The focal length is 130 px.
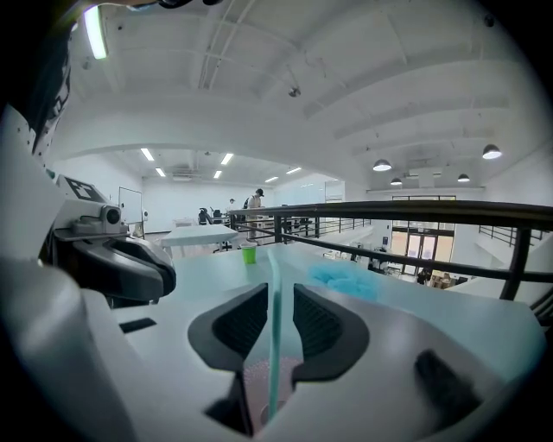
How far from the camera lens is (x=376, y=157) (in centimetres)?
409.8

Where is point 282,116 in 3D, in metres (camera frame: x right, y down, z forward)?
(0.130, -2.547, 2.682)

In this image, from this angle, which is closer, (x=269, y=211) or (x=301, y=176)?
(x=269, y=211)

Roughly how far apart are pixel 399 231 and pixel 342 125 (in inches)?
222.88

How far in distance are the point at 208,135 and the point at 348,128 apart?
3727 mm

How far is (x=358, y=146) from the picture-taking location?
149.19 inches

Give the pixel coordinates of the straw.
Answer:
[274,329]

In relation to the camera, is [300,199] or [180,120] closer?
[180,120]

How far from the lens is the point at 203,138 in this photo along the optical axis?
1.99 m

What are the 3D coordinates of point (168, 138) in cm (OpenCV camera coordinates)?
(-191.5, -146.9, 168.0)

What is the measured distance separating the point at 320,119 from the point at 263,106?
5.226 feet

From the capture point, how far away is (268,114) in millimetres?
2501

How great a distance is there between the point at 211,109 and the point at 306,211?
2.81 metres

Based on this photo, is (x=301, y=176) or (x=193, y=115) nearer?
(x=193, y=115)

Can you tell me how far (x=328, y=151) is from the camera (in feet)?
11.87

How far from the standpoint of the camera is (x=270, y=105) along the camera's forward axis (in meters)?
2.50

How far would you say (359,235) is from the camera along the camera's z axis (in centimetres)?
517.3

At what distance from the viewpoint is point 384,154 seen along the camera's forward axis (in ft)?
12.32
